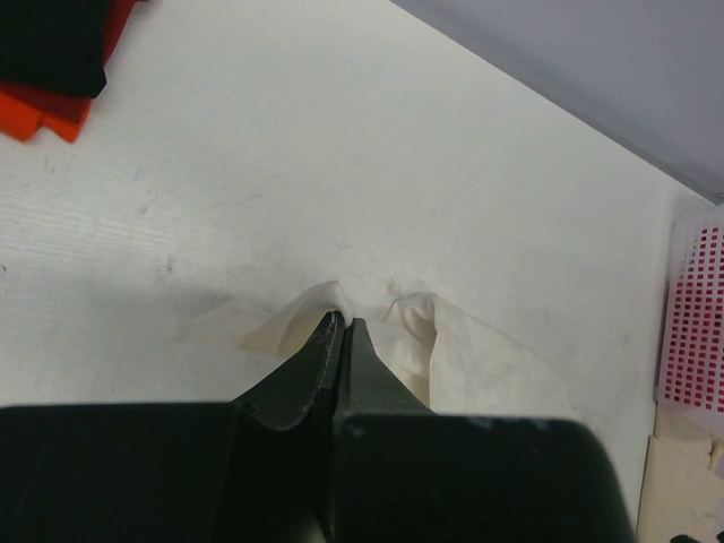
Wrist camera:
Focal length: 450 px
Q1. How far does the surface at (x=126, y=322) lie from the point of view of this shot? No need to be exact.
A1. ~0.31 meters

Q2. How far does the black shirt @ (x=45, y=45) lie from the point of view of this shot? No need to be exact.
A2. ~0.25 meters

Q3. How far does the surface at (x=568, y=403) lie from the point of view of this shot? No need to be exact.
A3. ~0.54 meters

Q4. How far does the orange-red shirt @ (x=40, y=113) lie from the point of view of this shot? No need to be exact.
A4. ~0.27 meters

